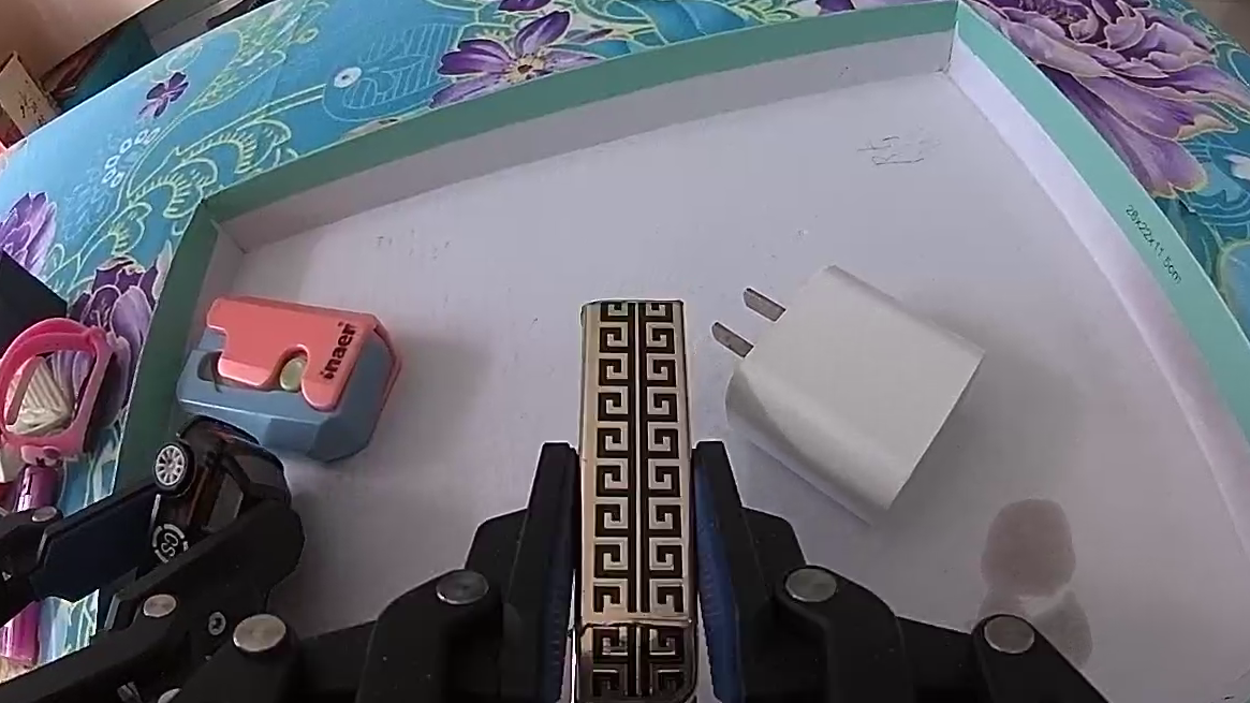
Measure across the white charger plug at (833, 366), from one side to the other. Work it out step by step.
True size ≈ 4.2 cm
Opposite edges: (777, 458), (881, 290)
Apparent size = √((881 − 777)² + (458 − 290)²) = 198 px
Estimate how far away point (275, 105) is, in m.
0.286
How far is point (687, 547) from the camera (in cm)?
10.1
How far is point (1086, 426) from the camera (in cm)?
13.2
